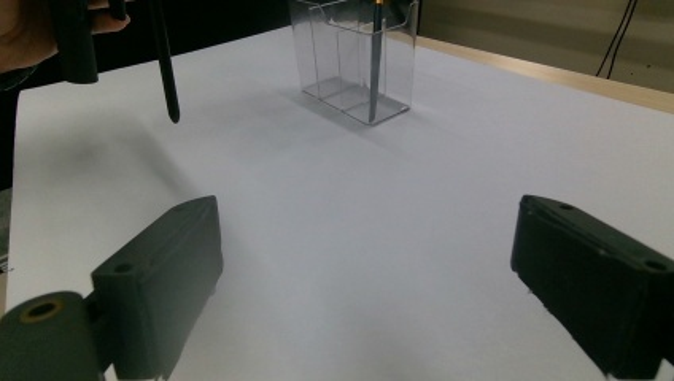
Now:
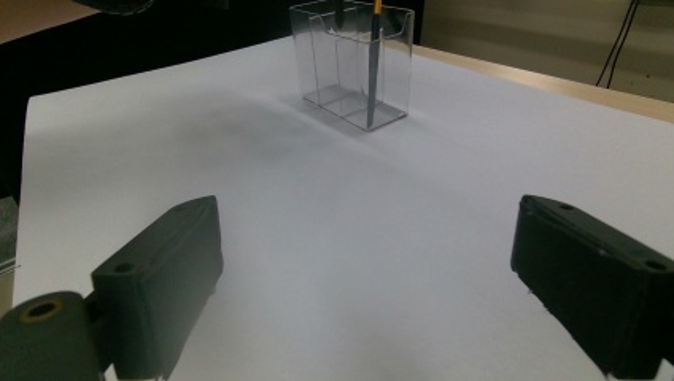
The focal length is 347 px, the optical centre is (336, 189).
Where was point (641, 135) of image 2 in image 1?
[649, 129]
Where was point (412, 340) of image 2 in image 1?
[420, 344]
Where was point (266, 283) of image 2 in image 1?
[268, 284]
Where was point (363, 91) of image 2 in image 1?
[365, 84]
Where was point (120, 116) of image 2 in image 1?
[114, 110]
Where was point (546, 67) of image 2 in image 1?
[546, 57]
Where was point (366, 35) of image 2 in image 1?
[368, 26]
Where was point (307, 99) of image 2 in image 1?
[307, 92]
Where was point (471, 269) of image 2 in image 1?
[479, 269]
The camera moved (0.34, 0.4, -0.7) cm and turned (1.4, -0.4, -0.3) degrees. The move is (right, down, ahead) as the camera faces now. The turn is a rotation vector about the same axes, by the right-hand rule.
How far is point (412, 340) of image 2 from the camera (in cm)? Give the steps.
Match in image 1: (420, 344)
Lens distortion: small
Corrected for the turn = (420, 344) rotated by (-1.4, 0.4, 0.3) degrees = (423, 355)
Parallax in y = 355 - 340 = 15 px
Pixels from centre = 355 - 189 = 166 px
Depth = (focal length × move down - pixels from centre × move ahead) / parallax = (347 × 0.4 - 166 × (-0.7)) / 15 = (138.8 - (-116.2)) / 15 = 255 / 15 = 17.0 cm
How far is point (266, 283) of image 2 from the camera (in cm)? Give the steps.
Match in image 1: (268, 284)
Lens distortion: small
Corrected for the turn = (268, 284) rotated by (-1.4, 0.4, 0.3) degrees = (270, 293)
Parallax in y = 293 - 283 = 10 px
Pixels from centre = 293 - 189 = 104 px
Depth = (focal length × move down - pixels from centre × move ahead) / parallax = (347 × 0.4 - 104 × (-0.7)) / 10 = (138.8 - (-72.8)) / 10 = 211.6 / 10 = 21.2 cm
